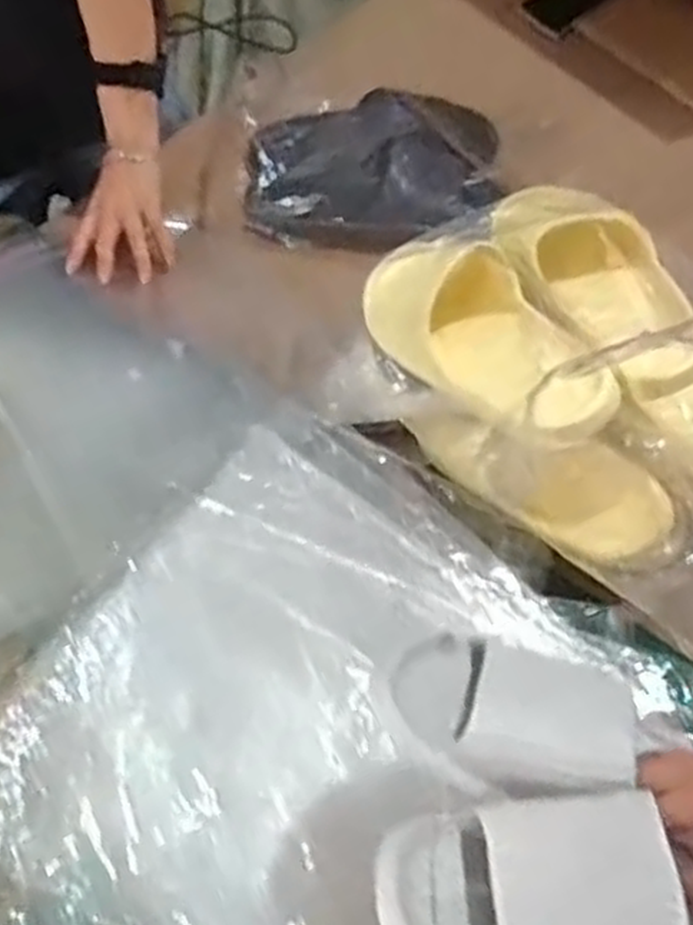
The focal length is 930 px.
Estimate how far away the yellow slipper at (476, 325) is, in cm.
68.6
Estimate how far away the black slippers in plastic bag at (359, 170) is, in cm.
97.6
